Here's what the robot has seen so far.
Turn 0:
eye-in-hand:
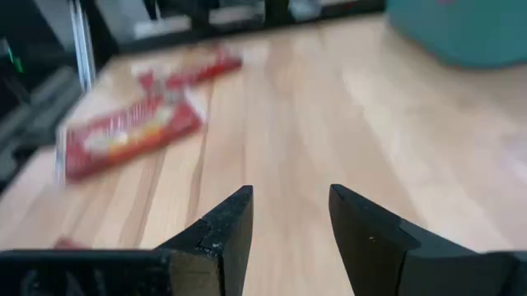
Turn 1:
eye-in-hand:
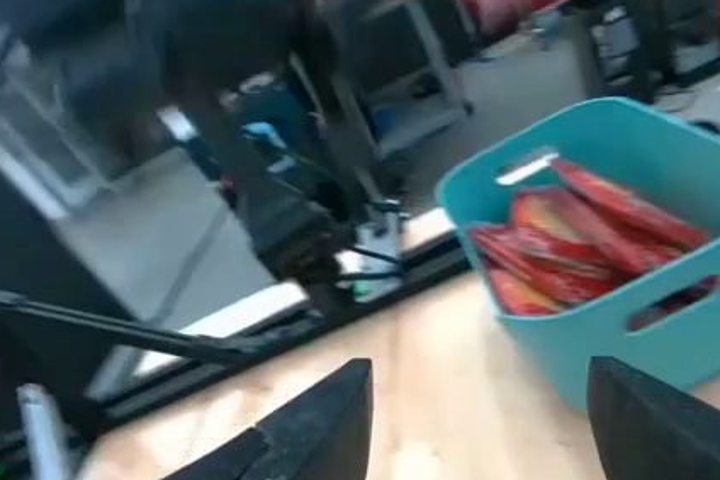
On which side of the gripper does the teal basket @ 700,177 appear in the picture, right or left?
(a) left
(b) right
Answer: b
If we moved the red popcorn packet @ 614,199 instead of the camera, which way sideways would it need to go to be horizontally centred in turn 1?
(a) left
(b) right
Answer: a
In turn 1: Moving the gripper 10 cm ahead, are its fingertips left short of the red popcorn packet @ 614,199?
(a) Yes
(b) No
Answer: a
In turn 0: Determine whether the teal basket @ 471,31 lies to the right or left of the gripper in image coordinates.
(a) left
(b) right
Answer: b
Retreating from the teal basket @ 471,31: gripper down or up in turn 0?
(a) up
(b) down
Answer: b
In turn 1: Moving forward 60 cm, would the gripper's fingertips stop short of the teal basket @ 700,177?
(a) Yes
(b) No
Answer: b
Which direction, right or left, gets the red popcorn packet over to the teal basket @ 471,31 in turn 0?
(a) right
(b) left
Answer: a
